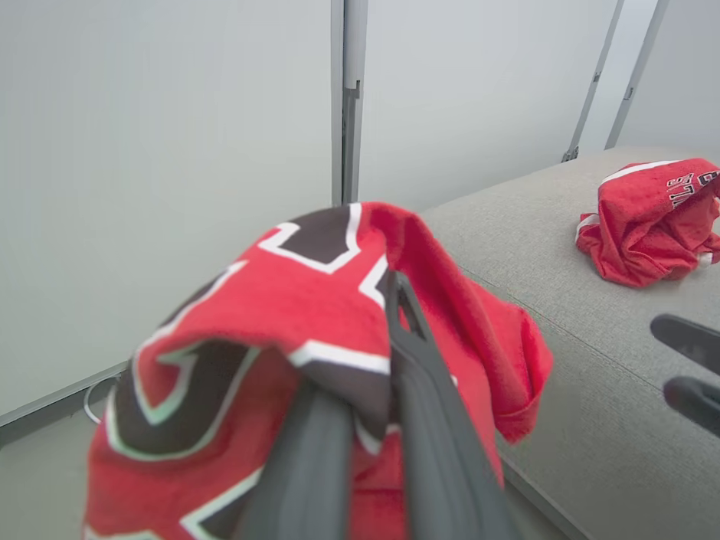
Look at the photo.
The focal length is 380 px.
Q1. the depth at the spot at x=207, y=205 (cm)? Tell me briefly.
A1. The spot at x=207, y=205 lies at roughly 64.5cm from the camera.

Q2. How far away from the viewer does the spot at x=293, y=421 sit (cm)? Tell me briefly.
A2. From the viewpoint of this photo, the spot at x=293, y=421 is 6.4cm away.

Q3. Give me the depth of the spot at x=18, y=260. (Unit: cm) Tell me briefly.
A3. In camera coordinates, the spot at x=18, y=260 has a depth of 51.2cm.

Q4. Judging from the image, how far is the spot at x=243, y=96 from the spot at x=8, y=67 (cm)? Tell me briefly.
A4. Straight-line distance, the spot at x=243, y=96 to the spot at x=8, y=67: 28.3cm.

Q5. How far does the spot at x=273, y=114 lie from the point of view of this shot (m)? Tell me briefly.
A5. The estimated depth of the spot at x=273, y=114 from the camera is 0.639m.

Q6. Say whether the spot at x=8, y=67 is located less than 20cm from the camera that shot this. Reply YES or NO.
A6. NO

